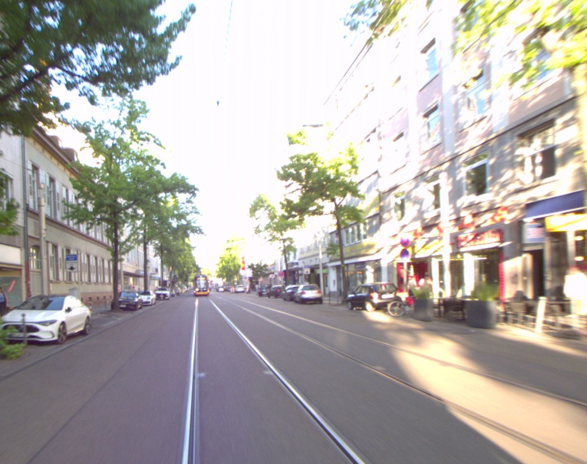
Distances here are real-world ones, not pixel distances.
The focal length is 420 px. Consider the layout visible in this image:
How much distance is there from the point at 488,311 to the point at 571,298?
3.60 metres

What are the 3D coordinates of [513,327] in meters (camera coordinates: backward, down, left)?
(-14.59, 3.11, -6.58)

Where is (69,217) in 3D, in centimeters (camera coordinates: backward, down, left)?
(-2444, -103, 1425)

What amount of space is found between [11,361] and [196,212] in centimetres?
3775

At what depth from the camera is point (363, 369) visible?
8171mm

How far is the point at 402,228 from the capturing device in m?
29.8

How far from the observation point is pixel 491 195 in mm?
21934

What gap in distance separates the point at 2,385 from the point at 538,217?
1817cm

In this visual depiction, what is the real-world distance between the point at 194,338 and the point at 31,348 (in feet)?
16.3

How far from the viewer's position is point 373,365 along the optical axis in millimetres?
8531

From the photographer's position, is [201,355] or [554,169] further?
[554,169]

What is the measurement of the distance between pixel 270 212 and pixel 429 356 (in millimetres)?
37864

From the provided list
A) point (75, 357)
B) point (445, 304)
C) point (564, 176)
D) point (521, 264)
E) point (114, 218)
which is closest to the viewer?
point (75, 357)

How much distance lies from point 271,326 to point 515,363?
880 centimetres

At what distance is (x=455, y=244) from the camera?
2434cm

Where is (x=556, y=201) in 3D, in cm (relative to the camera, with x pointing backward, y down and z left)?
(-1709, -85, -862)

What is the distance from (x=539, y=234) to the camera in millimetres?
17901

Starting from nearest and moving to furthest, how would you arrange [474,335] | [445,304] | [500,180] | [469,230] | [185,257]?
[474,335] → [445,304] → [500,180] → [469,230] → [185,257]

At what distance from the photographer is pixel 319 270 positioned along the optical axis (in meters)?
44.5

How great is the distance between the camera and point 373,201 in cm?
3445

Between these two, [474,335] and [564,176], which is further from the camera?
[564,176]

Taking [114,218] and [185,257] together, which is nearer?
[114,218]

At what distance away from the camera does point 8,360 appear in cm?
817
